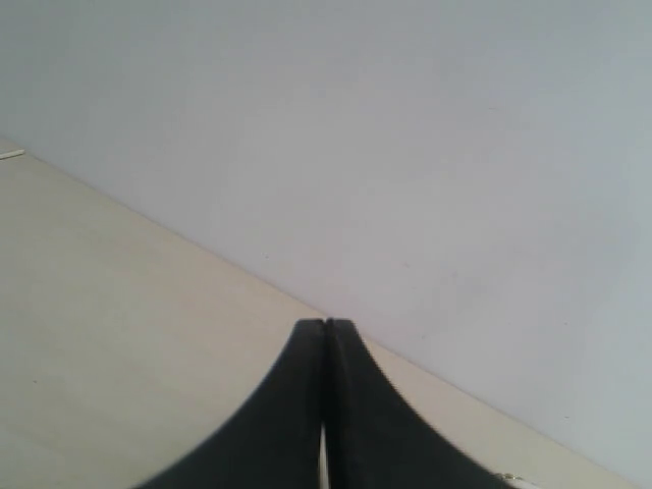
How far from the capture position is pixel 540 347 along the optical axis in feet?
2.188

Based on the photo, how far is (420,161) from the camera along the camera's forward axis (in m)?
0.593

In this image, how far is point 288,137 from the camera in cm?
60.0

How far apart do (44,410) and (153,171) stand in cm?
34.6

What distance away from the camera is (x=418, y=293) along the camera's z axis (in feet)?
2.158

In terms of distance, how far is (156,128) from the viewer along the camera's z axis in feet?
2.017

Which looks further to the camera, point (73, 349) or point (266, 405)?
point (73, 349)

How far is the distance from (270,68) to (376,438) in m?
0.547

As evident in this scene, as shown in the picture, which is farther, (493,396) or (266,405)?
(493,396)

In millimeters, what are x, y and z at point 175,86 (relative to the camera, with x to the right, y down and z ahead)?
(-175, -160, 593)

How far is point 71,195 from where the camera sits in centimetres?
62.3

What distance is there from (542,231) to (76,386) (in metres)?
0.516

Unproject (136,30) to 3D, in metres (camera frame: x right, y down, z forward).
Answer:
(-0.214, -0.218, 0.574)

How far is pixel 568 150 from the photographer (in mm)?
571

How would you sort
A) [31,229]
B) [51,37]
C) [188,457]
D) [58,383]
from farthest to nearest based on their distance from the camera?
1. [51,37]
2. [31,229]
3. [58,383]
4. [188,457]

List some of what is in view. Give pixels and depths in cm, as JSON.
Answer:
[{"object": "pale wall", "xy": [409, 131], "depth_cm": 58.2}]

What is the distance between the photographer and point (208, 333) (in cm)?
52.0

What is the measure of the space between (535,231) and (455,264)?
0.101 metres
